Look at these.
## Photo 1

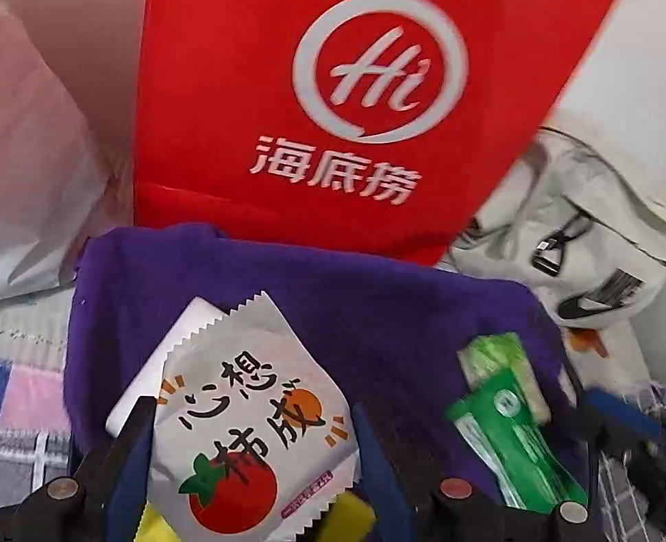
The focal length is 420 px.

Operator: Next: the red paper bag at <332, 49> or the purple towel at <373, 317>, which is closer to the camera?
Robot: Looking at the red paper bag at <332, 49> and the purple towel at <373, 317>, what sits nearer the lens is the red paper bag.
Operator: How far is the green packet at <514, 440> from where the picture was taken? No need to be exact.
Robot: Along the camera's viewing axis, the green packet at <514, 440> is 25 centimetres out.
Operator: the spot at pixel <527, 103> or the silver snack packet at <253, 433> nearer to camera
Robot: Weighing the spot at pixel <527, 103> against the silver snack packet at <253, 433> for camera distance, the nearer is the silver snack packet at <253, 433>.
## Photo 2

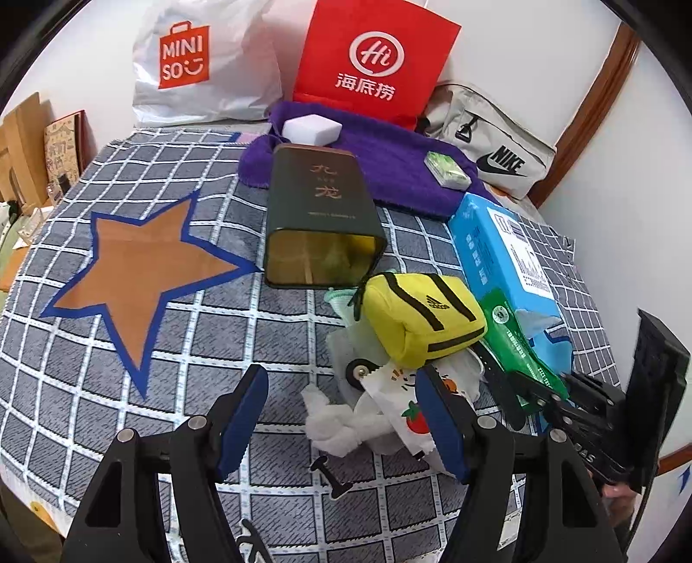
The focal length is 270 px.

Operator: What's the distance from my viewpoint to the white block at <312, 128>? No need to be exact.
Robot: Seen from the camera, the white block at <312, 128> lies at a depth of 28 centimetres.
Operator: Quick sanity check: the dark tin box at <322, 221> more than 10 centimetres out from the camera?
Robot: yes
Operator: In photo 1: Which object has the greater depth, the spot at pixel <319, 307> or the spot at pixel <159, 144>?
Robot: Out of the spot at pixel <319, 307> and the spot at pixel <159, 144>, the one further from the camera is the spot at pixel <319, 307>.
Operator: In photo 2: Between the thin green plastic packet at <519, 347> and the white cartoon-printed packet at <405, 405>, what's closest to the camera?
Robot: Between the thin green plastic packet at <519, 347> and the white cartoon-printed packet at <405, 405>, the one that comes first in depth is the white cartoon-printed packet.
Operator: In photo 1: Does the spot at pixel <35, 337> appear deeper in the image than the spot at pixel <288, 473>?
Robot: yes
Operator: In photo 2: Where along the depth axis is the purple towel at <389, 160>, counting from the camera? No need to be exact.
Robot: The camera is separated from the purple towel at <389, 160> by 36 centimetres.
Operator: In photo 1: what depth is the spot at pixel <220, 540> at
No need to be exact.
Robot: Seen from the camera, the spot at pixel <220, 540> lies at a depth of 9 centimetres.
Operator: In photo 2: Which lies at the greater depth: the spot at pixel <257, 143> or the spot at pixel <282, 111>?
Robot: Between the spot at pixel <257, 143> and the spot at pixel <282, 111>, the greater distance from the camera belongs to the spot at pixel <282, 111>.
